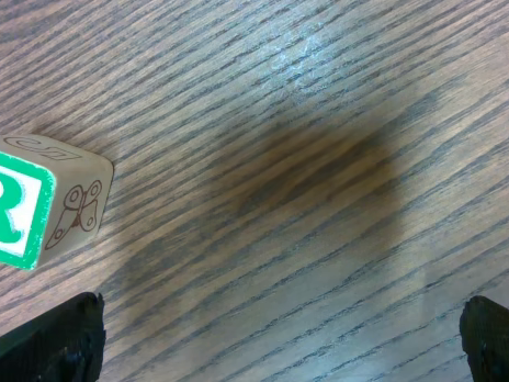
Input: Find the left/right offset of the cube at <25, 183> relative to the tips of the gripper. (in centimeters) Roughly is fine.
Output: Left by 7 cm.
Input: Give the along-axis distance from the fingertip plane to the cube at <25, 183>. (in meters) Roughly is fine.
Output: 0.01 m.
